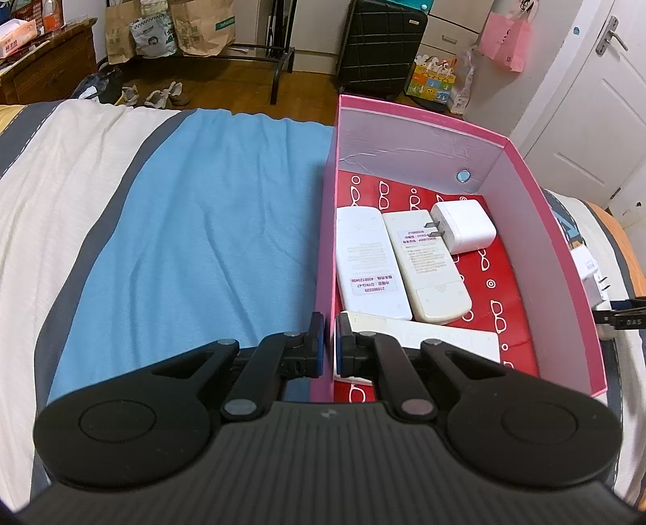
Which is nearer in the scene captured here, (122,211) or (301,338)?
(301,338)

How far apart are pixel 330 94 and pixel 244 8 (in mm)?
678

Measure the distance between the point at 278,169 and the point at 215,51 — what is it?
114.5 centimetres

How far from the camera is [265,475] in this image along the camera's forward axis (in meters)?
0.041

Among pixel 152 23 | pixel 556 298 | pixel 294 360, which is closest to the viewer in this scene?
pixel 294 360

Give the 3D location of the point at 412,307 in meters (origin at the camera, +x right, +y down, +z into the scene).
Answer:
(0.069, 0.046, 0.233)

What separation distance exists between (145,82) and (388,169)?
1490 millimetres

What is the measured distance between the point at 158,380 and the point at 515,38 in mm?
1548

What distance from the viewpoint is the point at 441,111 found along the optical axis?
1493mm

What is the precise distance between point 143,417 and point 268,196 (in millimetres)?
284

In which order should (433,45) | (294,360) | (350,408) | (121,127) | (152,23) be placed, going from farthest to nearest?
(433,45) → (152,23) → (121,127) → (294,360) → (350,408)

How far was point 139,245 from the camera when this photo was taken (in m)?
0.255

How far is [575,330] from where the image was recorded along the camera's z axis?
18.4 centimetres

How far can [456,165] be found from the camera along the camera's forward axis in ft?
1.058

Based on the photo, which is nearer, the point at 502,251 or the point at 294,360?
the point at 294,360

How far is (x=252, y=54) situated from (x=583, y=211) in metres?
1.621

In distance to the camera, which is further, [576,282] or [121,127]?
[121,127]

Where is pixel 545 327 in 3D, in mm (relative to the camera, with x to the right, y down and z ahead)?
(205, 72, 222)

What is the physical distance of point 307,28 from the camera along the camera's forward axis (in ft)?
3.981

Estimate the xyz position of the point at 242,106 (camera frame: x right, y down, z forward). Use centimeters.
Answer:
(-36.3, -61.9, 115.8)

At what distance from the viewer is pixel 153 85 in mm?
1150

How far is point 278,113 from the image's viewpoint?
116.9 centimetres

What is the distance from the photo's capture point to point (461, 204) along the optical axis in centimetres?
29.6
